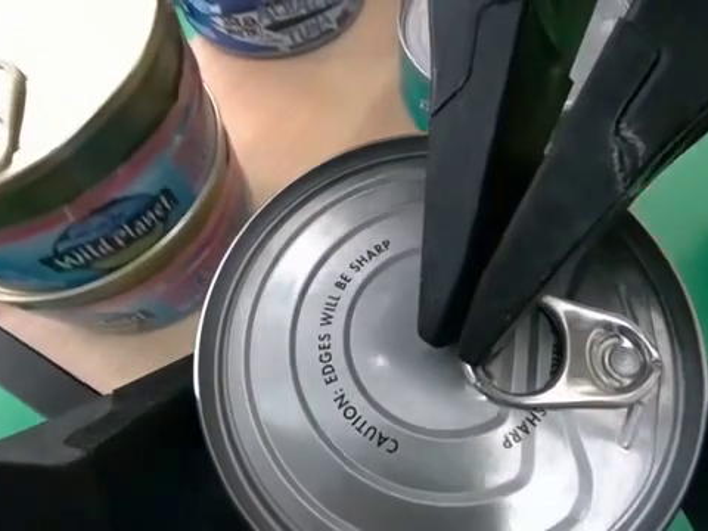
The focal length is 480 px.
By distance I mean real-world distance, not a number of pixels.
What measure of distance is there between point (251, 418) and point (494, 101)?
0.059 m

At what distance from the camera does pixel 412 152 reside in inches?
3.46

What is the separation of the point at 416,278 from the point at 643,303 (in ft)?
0.126

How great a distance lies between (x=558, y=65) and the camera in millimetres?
73

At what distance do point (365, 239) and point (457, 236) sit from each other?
0.81 inches

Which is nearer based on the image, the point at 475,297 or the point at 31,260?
the point at 475,297

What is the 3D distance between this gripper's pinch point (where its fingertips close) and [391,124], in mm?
107

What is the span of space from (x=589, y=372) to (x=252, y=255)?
0.059 metres

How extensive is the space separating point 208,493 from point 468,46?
0.084m

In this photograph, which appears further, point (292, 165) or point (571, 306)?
point (292, 165)

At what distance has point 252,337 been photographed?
0.080 metres

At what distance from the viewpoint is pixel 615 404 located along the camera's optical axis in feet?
0.225

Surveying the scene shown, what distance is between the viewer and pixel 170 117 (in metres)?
0.110

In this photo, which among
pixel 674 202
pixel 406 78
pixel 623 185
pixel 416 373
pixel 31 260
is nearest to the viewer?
pixel 623 185

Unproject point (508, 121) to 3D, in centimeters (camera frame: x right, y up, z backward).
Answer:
(2.2, 2.0, -6.6)

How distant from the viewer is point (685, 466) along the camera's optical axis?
0.219ft

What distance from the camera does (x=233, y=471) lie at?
0.238 feet

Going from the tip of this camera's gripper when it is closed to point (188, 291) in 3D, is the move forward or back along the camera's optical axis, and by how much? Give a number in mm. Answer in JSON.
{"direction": "forward", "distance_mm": 41}

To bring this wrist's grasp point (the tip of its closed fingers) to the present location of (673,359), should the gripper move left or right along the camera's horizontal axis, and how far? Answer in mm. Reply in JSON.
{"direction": "right", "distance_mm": 32}

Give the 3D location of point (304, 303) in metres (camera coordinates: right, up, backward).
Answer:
(-0.008, -0.006, -0.082)

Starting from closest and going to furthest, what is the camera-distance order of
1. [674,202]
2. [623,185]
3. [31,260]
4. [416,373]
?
[623,185] → [416,373] → [31,260] → [674,202]

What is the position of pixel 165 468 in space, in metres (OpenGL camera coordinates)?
(-0.029, -0.031, -0.075)

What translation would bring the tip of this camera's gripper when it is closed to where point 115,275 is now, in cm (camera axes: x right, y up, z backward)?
(-8.0, 1.8, -2.0)

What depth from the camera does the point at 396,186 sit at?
0.286 ft

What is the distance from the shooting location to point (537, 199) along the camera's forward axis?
0.201 feet

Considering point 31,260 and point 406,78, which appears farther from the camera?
point 406,78
